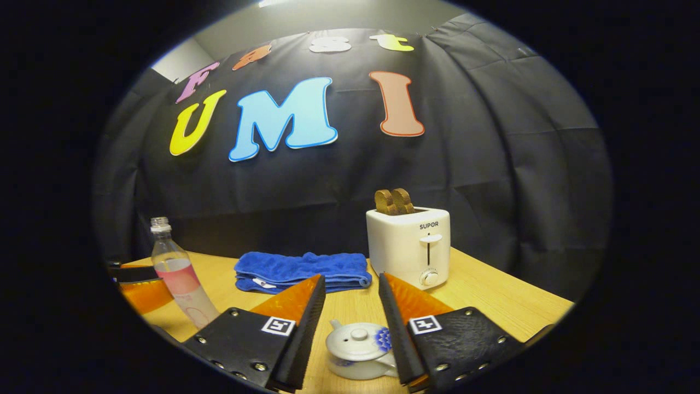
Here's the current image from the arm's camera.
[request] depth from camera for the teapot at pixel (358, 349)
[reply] Around 102 mm.
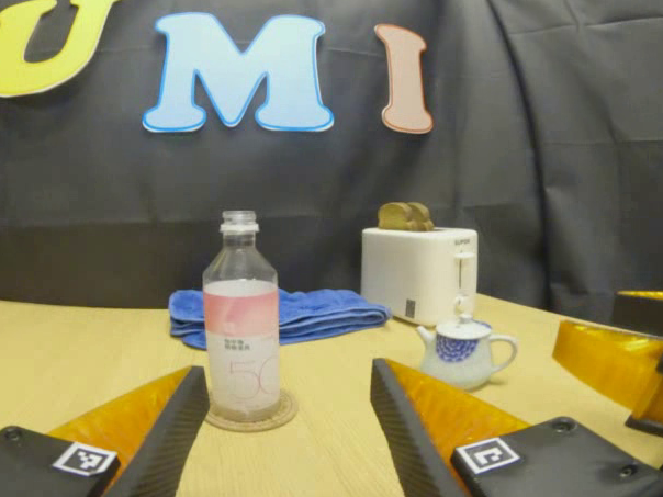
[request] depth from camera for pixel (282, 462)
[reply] Around 212 mm.
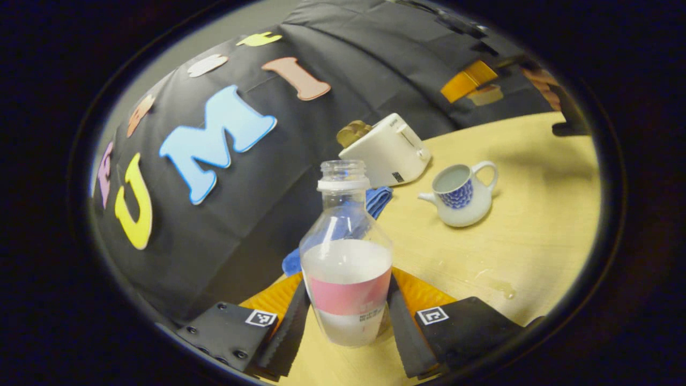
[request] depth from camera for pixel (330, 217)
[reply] Around 100 mm.
